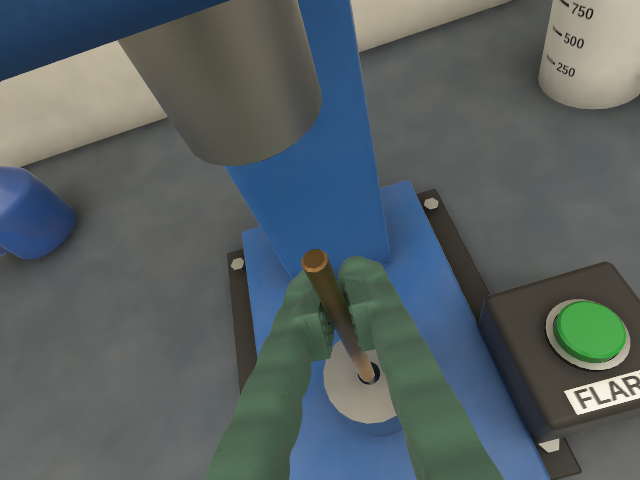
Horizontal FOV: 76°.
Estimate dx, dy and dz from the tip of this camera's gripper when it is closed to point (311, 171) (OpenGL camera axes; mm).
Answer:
(-13, 59, -50)

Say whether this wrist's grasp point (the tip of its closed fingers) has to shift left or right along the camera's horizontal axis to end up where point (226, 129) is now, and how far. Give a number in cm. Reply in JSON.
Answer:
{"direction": "left", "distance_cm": 2.3}

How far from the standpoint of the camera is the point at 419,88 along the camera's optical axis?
0.47 meters

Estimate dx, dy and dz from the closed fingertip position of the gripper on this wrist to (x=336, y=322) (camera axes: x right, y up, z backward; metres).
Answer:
(-0.002, -0.008, 0.025)

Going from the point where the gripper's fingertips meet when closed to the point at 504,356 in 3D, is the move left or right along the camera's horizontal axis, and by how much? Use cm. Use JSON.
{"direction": "right", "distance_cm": 10.3}

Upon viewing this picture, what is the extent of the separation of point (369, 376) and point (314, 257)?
116 millimetres

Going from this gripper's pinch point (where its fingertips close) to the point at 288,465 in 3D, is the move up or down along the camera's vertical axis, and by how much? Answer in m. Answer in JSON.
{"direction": "down", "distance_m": 0.029}

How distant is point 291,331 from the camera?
0.429ft

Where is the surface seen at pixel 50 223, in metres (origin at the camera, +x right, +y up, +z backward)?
(-0.291, 0.018, -0.441)

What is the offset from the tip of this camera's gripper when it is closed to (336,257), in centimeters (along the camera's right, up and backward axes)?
(0.4, 0.9, -12.4)

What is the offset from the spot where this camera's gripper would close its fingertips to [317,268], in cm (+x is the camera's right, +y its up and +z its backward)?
(-0.9, 1.3, 5.7)

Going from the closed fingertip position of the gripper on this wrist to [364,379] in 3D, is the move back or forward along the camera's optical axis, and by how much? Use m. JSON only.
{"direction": "forward", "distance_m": 0.041}

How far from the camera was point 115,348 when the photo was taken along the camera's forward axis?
37.2cm

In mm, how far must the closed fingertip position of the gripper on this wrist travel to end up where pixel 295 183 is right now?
79

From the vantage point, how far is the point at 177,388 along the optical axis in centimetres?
33.8

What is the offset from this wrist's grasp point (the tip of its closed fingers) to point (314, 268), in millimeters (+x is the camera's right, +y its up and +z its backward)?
(-10, 13, 57)

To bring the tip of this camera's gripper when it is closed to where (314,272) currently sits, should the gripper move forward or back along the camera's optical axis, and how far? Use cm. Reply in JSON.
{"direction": "back", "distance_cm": 5.6}

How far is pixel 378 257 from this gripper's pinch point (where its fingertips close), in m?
0.14
